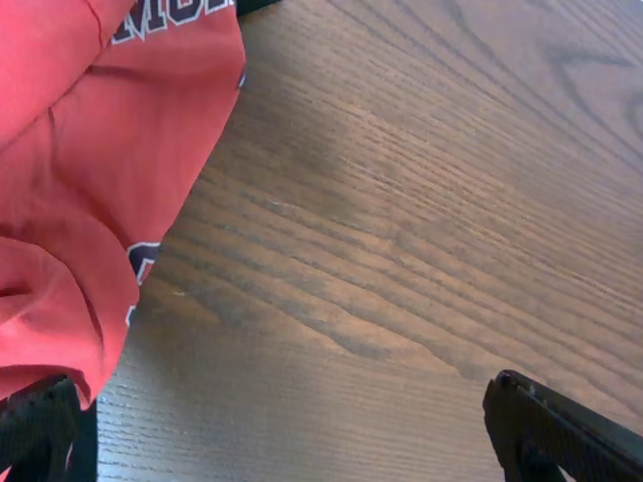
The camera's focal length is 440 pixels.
**Question:** If you want to line up with the red cloth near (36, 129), is it a left or a right move?
**Answer:** Left.

**Question:** Quick check: fingertips to the red cloth, along the approach axis, how far? In metres, please.
**Answer:** ~0.089 m.

